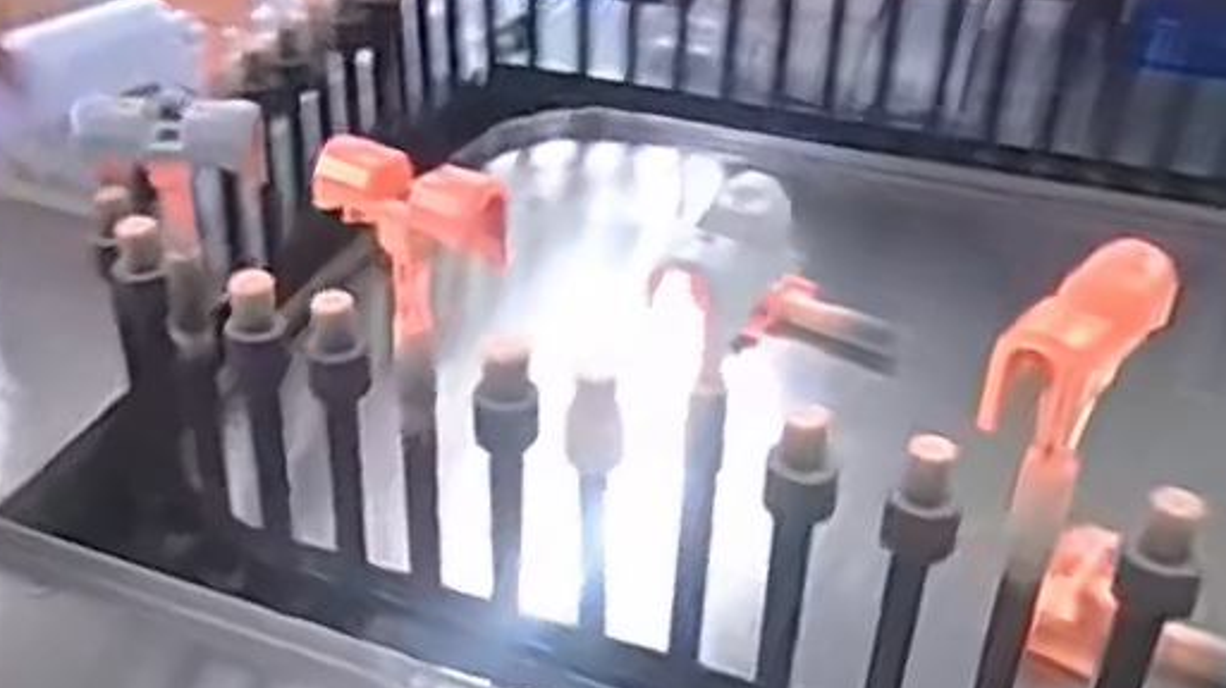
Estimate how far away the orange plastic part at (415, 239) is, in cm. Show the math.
Edge pixels: (395, 149), (396, 347)
Actual span ≈ 7.3 cm
Apparent span = √((396 − 395)² + (347 − 149)²) = 198 px
Focal length ≈ 1410 px
Distance = focal length × actual span / apparent span = 1410 × 7.3 / 198 = 52.0 cm
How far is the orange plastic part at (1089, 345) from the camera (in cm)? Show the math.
Edge pixels: (1134, 237), (992, 431)
Actual span ≈ 7.4 cm
Apparent span = √((1134 − 992)² + (431 − 237)²) = 240 px
Distance = focal length × actual span / apparent span = 1410 × 7.4 / 240 = 43.5 cm
